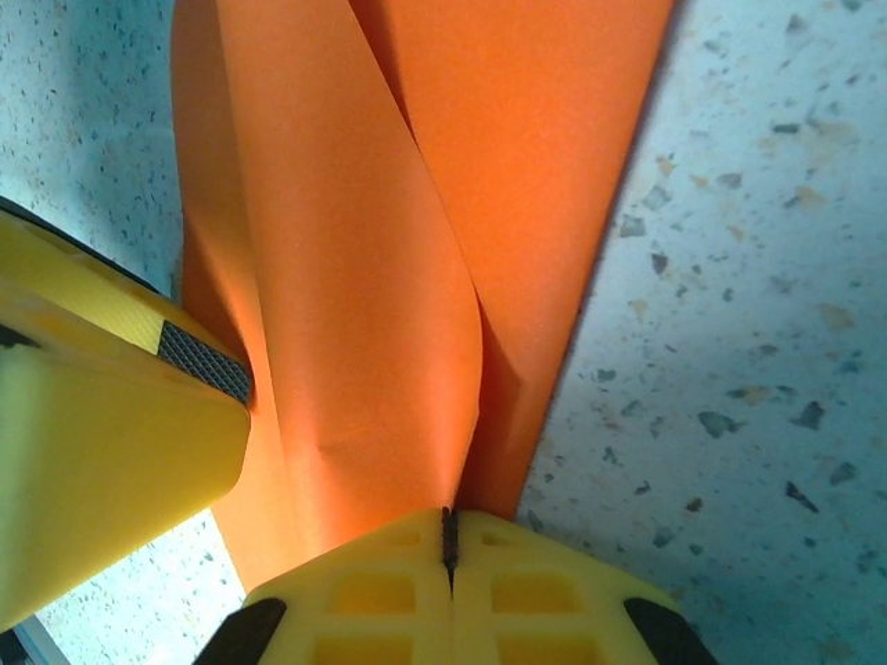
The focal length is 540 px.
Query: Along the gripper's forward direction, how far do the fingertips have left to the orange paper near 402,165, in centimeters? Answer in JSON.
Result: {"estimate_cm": 1.6}
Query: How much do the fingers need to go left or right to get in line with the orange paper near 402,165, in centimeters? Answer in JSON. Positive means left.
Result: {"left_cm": 0.8}
